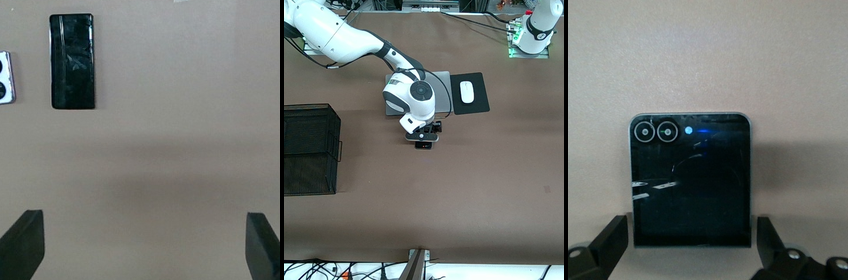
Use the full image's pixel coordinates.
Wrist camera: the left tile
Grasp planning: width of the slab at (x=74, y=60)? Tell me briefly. For the slab at (x=74, y=60), the width is 7.1 centimeters.
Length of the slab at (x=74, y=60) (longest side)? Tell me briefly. Based on the photo, the length of the slab at (x=74, y=60) is estimated at 15.6 centimeters.
